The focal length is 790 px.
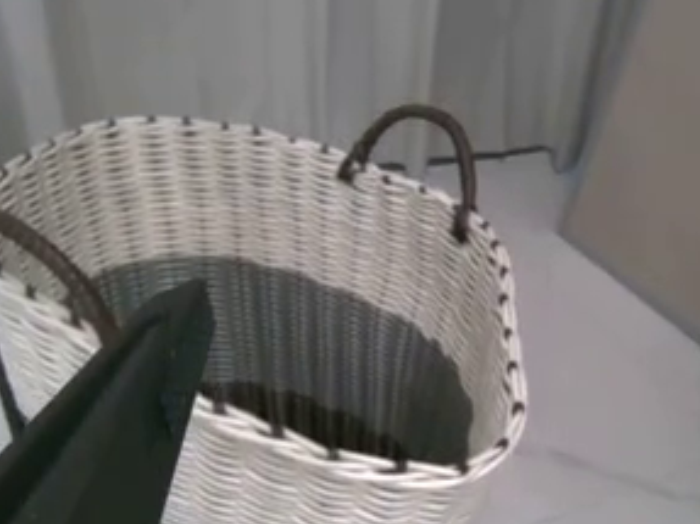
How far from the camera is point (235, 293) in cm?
86.8

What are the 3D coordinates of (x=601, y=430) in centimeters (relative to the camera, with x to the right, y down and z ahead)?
(35.9, 24.0, 108.1)

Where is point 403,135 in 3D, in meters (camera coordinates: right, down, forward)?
(0.115, -0.257, 1.637)

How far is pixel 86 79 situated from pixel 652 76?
0.948 metres

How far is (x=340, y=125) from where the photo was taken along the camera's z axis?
159.4 cm

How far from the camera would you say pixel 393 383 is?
31.71 inches

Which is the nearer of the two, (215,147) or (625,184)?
(215,147)

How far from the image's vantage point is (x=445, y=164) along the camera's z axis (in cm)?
178.2

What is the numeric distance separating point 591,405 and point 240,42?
868 mm

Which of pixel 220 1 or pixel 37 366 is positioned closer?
pixel 37 366

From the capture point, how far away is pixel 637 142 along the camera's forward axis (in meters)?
1.366

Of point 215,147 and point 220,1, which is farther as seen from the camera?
point 220,1

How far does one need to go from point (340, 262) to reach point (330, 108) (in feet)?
2.723

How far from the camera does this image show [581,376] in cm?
118.0

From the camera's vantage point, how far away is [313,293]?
2.709 ft

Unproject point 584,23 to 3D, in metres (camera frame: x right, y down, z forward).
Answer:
(0.494, -0.501, 1.644)

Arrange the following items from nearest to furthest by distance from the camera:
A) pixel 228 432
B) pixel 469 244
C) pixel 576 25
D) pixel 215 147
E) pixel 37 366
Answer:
pixel 228 432, pixel 37 366, pixel 469 244, pixel 215 147, pixel 576 25

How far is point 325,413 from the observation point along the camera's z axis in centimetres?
88.0

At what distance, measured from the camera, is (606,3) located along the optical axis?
160.6 centimetres

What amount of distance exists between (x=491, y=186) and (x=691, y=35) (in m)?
0.546

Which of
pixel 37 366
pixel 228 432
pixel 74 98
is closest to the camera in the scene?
pixel 228 432

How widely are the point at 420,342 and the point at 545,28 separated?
44.50 inches

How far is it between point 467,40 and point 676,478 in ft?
3.192
